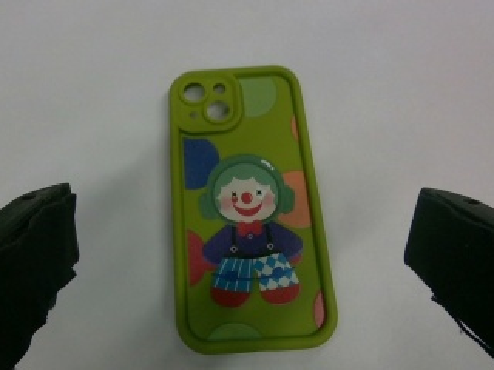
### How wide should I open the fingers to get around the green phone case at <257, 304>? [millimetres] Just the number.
74

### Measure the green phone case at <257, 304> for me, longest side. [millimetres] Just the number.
149

